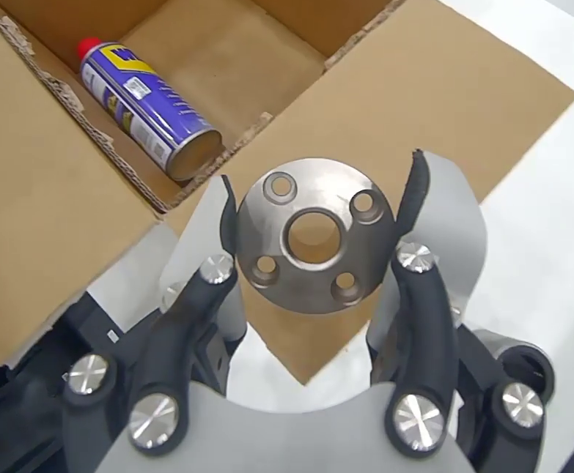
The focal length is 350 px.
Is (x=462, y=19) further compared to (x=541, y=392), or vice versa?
(x=541, y=392)

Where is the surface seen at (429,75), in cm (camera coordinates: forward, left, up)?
(19.8, -8.7, 9.8)

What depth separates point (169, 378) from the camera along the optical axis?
0.072 metres

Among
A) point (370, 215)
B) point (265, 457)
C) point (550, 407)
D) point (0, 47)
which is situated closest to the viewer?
point (265, 457)

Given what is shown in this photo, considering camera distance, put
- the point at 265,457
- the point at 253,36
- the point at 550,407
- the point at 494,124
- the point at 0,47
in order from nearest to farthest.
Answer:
the point at 265,457 → the point at 494,124 → the point at 0,47 → the point at 550,407 → the point at 253,36

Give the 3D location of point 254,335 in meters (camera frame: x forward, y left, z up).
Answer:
(0.355, 0.034, -0.095)

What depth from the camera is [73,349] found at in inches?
27.51

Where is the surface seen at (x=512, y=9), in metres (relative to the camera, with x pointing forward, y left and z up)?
(0.369, -0.276, 0.274)

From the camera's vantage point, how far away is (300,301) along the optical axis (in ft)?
0.399

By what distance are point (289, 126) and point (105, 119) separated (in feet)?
0.614

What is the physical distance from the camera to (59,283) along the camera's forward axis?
20.3 centimetres

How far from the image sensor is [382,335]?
96 mm

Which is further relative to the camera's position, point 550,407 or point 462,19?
point 550,407

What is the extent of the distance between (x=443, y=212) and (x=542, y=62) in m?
0.413

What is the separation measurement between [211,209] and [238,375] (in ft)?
0.914

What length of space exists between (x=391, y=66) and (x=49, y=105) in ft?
0.739

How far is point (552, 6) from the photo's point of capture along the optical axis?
1.192 ft

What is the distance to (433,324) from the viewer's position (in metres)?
0.075

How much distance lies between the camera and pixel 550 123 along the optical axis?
0.590ft

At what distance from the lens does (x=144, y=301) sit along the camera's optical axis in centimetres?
37.2

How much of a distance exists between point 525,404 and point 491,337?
26.2 centimetres

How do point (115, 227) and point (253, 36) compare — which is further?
point (253, 36)

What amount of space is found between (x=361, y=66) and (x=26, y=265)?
0.231 meters
